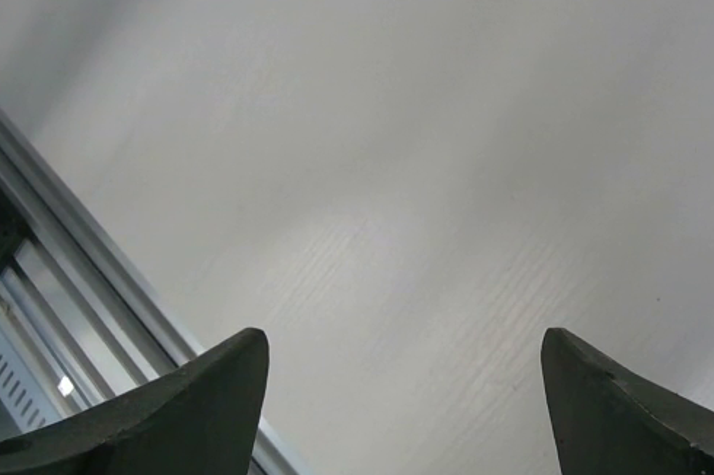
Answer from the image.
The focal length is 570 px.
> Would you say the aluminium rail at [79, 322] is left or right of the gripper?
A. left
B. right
A
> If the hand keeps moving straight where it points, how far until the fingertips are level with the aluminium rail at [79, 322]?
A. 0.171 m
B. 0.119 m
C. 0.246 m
A
